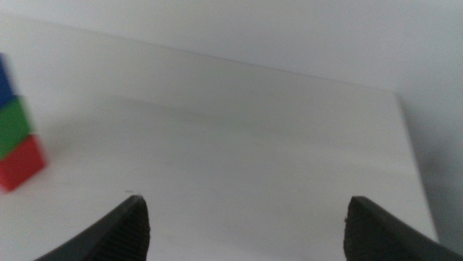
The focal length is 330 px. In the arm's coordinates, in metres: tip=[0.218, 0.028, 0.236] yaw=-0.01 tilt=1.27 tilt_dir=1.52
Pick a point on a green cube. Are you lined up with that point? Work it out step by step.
Green cube: pixel (15, 127)
Where the gripper would land if lowered straight down: below the picture
Error right in the picture ≈ -0.219 m
Error up in the picture ≈ 0.198 m
Picture right, in the arm's axes = (cos(yaw), sin(yaw)) = (cos(-0.01), sin(-0.01)) = (1.000, -0.010)
Picture up, in the arm's axes = (-sin(yaw), cos(yaw)) = (0.010, 1.000)
Move = error right · picture right + error up · picture up = -0.219 · (1.000, -0.010) + 0.198 · (0.010, 1.000) = (-0.217, 0.200) m
New position = tip + move = (0.218, 0.028) + (-0.217, 0.200) = (0.001, 0.228) m
Length of the move = √((-0.217)² + 0.200²) = 0.295 m
Lined up (within 0.02 m)? 0.295 ≥ 0.02, so no
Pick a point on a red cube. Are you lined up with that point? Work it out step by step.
Red cube: pixel (23, 162)
Where the gripper would land if lowered straight down: below the picture
Error right in the picture ≈ -0.220 m
Error up in the picture ≈ 0.193 m
Picture right, in the arm's axes = (cos(yaw), sin(yaw)) = (cos(-0.01), sin(-0.01)) = (1.000, -0.010)
Picture up, in the arm's axes = (-sin(yaw), cos(yaw)) = (0.010, 1.000)
Move = error right · picture right + error up · picture up = -0.220 · (1.000, -0.010) + 0.193 · (0.010, 1.000) = (-0.218, 0.195) m
New position = tip + move = (0.218, 0.028) + (-0.218, 0.195) = (0.000, 0.223) m
Length of the move = √((-0.218)² + 0.195²) = 0.292 m
Lined up (within 0.02 m)? 0.292 ≥ 0.02, so no
